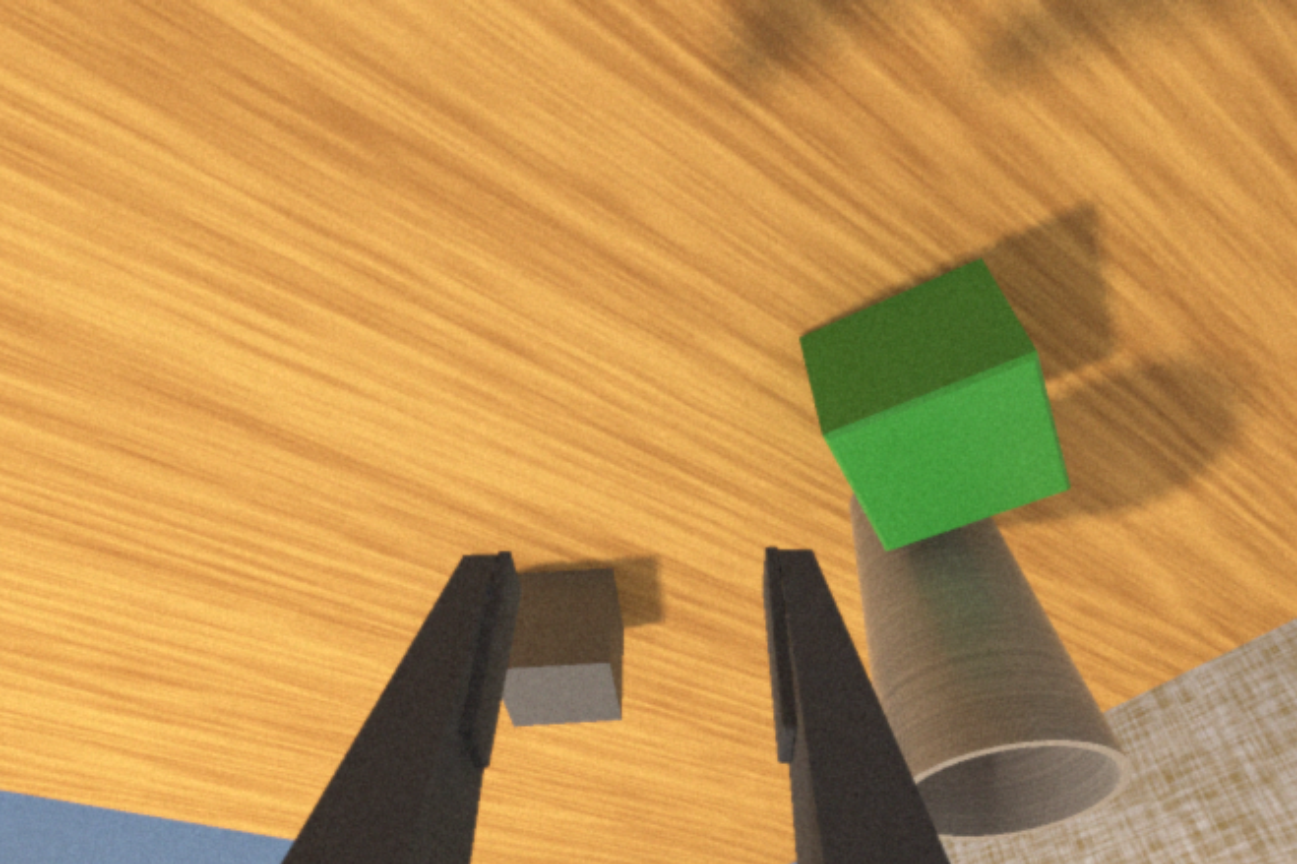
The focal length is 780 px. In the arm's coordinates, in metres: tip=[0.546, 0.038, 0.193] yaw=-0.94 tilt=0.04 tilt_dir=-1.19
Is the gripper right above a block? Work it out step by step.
Block: at (935, 408)
Spot straight below the gripper: (642, 244)
Error right in the picture ≈ 0.073 m
Error up in the picture ≈ -0.024 m
Picture right, in the arm's axes = (cos(yaw), sin(yaw)) = (cos(-0.94), sin(-0.94)) = (0.590, -0.808)
Picture up, in the arm's axes = (-sin(yaw), cos(yaw)) = (0.808, 0.590)
Move = error right × picture right + error up × picture up = 0.073 × (0.590, -0.808) + (-0.024) × (0.808, 0.590) = (0.024, -0.073) m
Goal = tip + move = (0.546, 0.038) + (0.024, -0.073) = (0.570, -0.035) m
Length of the move = √(0.024² + (-0.073)²) = 0.077 m
Lined up (within 0.02 m)? 0.077 ≥ 0.02, so no
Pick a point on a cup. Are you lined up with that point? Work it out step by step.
Cup: at (981, 685)
Spot straight below the gripper: (642, 244)
Error right in the picture ≈ 0.083 m
Error up in the picture ≈ -0.079 m
Picture right, in the arm's axes = (cos(yaw), sin(yaw)) = (cos(-0.94), sin(-0.94)) = (0.590, -0.808)
Picture up, in the arm's axes = (-sin(yaw), cos(yaw)) = (0.808, 0.590)
Move = error right × picture right + error up × picture up = 0.083 × (0.590, -0.808) + (-0.079) × (0.808, 0.590) = (-0.015, -0.114) m
Goal = tip + move = (0.546, 0.038) + (-0.015, -0.114) = (0.531, -0.076) m
Length of the move = √((-0.015)² + (-0.114)²) = 0.115 m
Lined up (within 0.02 m)? 0.115 ≥ 0.02, so no
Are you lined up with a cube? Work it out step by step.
Cube: at (565, 650)
Spot straight below the gripper: (642, 244)
Error right in the picture ≈ -0.037 m
Error up in the picture ≈ -0.141 m
Picture right, in the arm's axes = (cos(yaw), sin(yaw)) = (cos(-0.94), sin(-0.94)) = (0.590, -0.808)
Picture up, in the arm's axes = (-sin(yaw), cos(yaw)) = (0.808, 0.590)
Move = error right × picture right + error up × picture up = -0.037 × (0.590, -0.808) + (-0.141) × (0.808, 0.590) = (-0.136, -0.053) m
Goal = tip + move = (0.546, 0.038) + (-0.136, -0.053) = (0.410, -0.015) m
Length of the move = √((-0.136)² + (-0.053)²) = 0.146 m
Lined up (within 0.02 m)? 0.146 ≥ 0.02, so no
